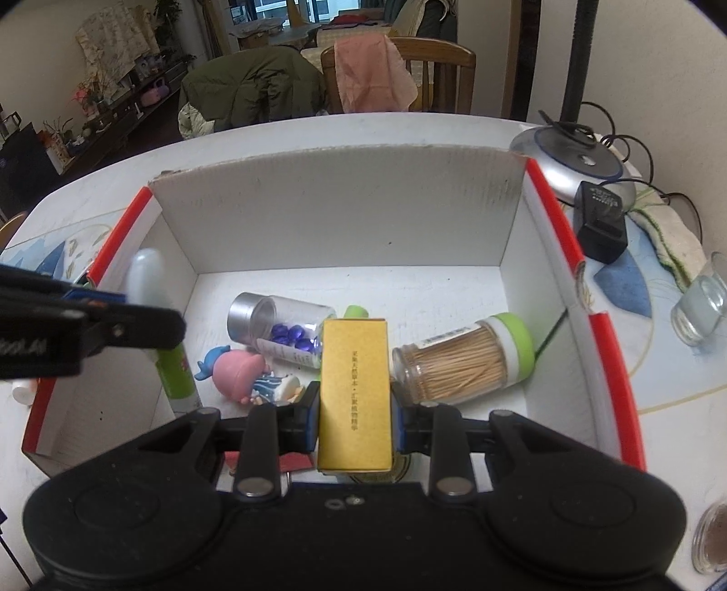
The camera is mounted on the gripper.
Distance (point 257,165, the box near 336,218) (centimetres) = 7
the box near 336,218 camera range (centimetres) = 24
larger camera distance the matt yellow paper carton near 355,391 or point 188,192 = point 188,192
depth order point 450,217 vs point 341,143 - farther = point 341,143
